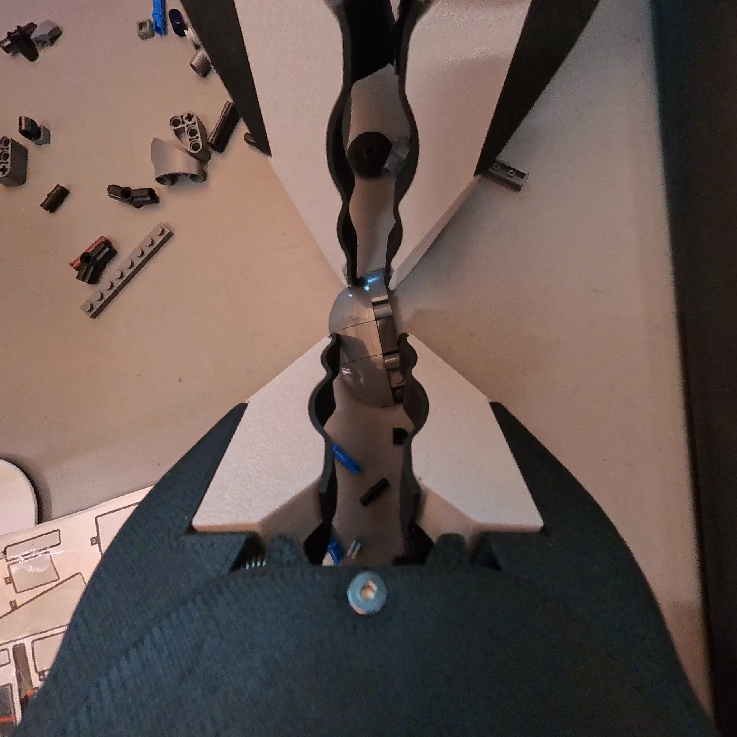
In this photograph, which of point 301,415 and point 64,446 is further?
point 64,446

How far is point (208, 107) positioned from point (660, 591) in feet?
1.080

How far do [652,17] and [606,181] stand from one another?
8.4 centimetres

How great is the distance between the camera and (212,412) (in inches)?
6.57

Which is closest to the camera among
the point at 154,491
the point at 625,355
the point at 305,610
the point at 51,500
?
the point at 305,610

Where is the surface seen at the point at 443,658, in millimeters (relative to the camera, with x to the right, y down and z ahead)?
(10, 39, 42)

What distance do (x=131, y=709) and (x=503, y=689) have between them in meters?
0.046

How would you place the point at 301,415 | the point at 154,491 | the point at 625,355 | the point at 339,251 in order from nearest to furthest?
1. the point at 154,491
2. the point at 301,415
3. the point at 339,251
4. the point at 625,355

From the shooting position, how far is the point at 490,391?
0.503 feet

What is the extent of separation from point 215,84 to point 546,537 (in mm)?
252

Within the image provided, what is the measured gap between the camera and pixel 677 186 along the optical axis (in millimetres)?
145

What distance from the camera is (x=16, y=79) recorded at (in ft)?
0.624

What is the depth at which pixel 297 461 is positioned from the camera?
0.247ft

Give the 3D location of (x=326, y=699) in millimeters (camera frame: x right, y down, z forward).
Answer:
(-5, 41, 39)

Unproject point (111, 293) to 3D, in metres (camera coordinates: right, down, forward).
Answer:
(-0.138, -0.040, 0.173)

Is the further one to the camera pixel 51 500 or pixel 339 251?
pixel 51 500

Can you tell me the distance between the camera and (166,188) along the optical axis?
17.7 cm

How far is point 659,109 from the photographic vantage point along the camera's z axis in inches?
6.00

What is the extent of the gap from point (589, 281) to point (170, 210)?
0.220 meters

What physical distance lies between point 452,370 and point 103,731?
101mm

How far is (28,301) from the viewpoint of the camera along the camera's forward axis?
0.181 m

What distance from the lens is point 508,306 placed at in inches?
6.10

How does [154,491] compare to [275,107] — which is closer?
[154,491]
